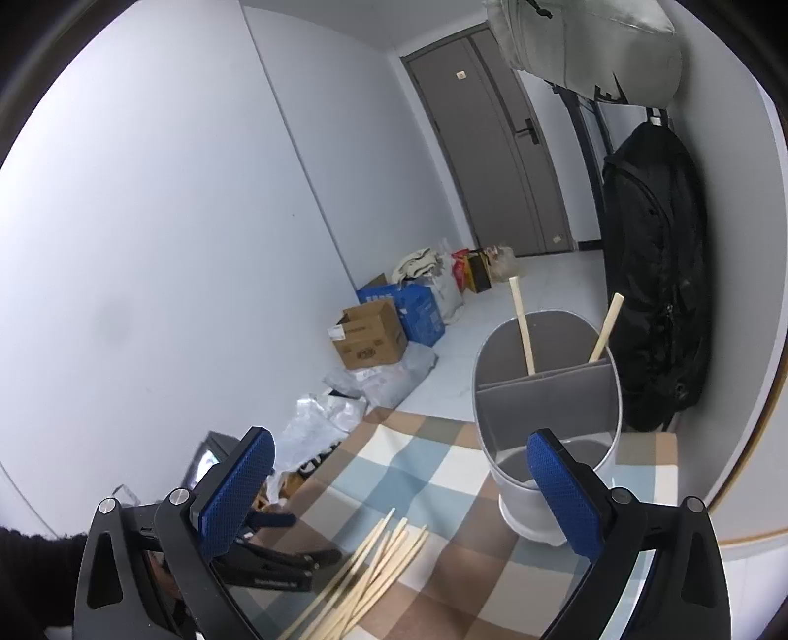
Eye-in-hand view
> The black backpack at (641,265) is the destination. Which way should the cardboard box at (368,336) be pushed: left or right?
right
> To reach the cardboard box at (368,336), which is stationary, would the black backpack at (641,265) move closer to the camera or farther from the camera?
farther
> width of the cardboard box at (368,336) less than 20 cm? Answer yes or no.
no
